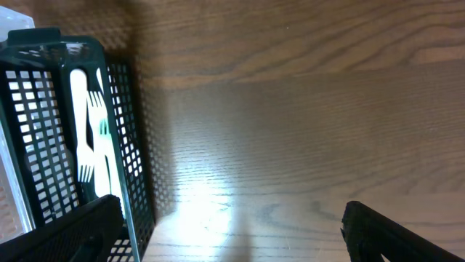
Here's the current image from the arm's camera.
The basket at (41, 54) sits 30 cm from the gripper's fingertips.
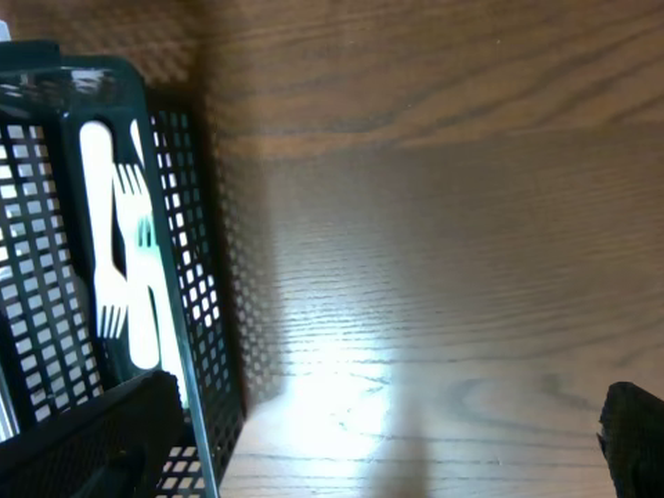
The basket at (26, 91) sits 30 cm from the gripper's fingertips.
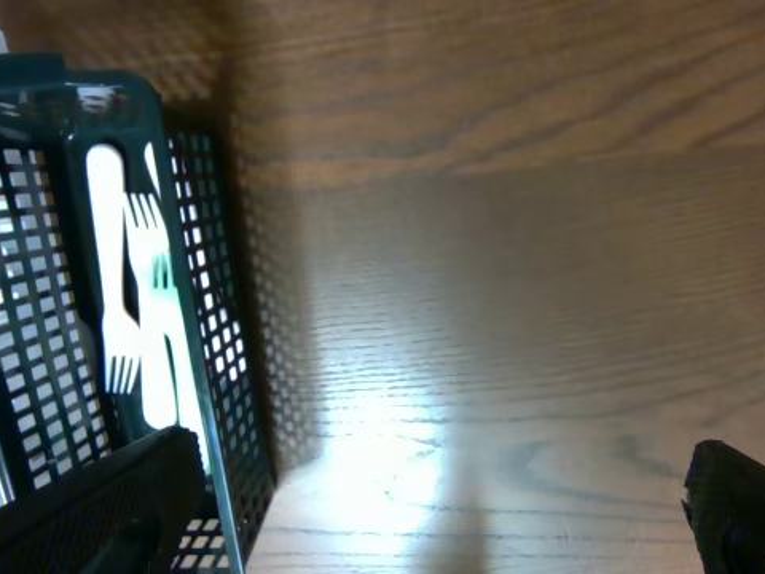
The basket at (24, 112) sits 30 cm from the gripper's fingertips.
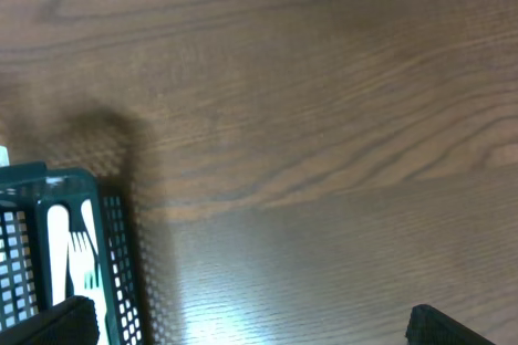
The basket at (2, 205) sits 34 cm from the gripper's fingertips.
